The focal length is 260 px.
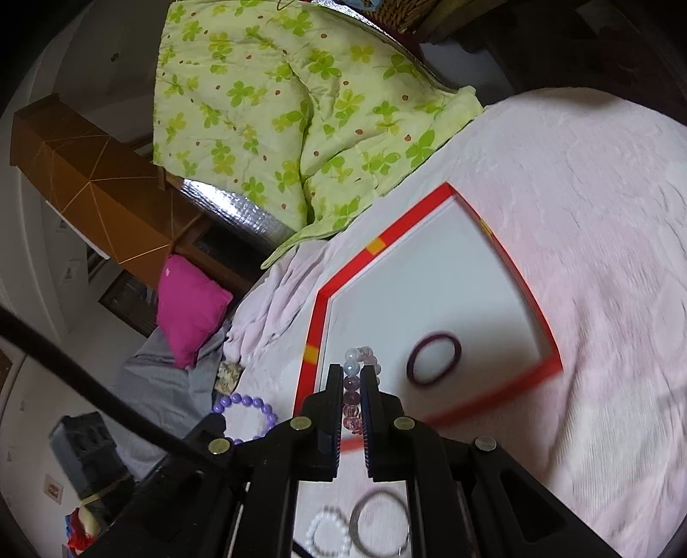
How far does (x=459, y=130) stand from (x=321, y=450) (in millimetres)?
587

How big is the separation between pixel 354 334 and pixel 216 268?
0.86m

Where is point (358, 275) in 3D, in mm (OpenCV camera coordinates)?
(15, -41, 399)

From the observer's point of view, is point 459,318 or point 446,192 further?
point 446,192

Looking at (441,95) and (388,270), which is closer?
(388,270)

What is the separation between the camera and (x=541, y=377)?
0.12 m

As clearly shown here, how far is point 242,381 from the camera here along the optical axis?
65.1cm

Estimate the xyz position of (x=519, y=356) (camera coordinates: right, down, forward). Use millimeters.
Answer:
(117, 37, 150)

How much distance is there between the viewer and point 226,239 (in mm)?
1088

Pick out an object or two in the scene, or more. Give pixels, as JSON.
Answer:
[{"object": "white bead bracelet", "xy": [328, 532]}, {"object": "grey bangle", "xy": [380, 521]}]

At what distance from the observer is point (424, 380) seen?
203 mm

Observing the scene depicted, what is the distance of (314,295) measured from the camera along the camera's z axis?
57.5 cm

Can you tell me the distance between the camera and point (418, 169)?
489 millimetres

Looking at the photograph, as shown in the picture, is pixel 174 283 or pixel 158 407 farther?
pixel 174 283

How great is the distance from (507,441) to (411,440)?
0.354ft

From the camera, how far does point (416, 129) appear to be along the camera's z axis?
21.43 inches

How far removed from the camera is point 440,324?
0.730ft

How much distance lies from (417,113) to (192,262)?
94.7cm
